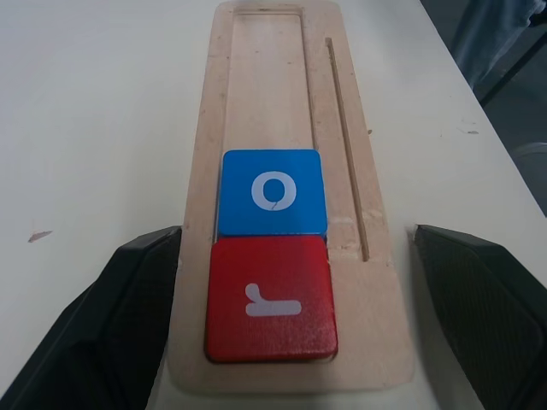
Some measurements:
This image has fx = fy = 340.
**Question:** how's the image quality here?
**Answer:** a bit soft, with fairly even light

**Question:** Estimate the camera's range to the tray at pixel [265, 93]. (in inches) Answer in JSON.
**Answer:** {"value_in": 4.9}

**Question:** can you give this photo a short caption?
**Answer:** two lettered blocks, one blue and one red, sit in a grooved wooden tray between dark gripper fingers.

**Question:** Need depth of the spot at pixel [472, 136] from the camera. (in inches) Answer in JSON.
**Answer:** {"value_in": 5.2}

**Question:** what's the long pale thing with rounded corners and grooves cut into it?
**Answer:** it's a wooden board or tray with a recessed channel and a narrow slot.

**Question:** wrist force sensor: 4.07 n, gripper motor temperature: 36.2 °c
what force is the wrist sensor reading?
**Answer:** the wrist force sensor reads 4.07 n.

